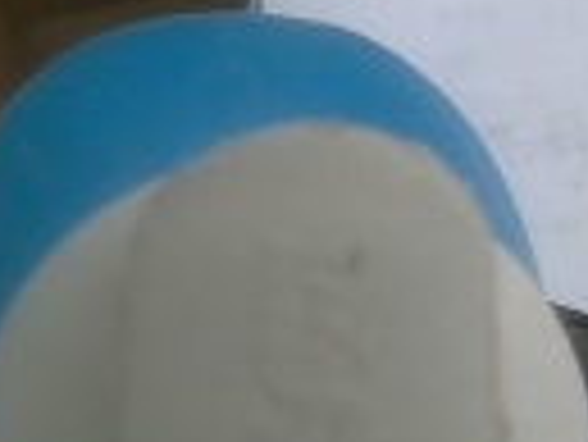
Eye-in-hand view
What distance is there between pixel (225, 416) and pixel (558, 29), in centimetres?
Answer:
around 41.5 centimetres
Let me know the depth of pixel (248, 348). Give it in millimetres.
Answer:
around 66 millimetres
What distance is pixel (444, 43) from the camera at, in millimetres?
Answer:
around 452 millimetres
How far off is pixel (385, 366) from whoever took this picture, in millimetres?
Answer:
around 67 millimetres
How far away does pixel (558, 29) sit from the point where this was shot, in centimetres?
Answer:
around 45.4 centimetres
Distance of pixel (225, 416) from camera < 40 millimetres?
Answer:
nope
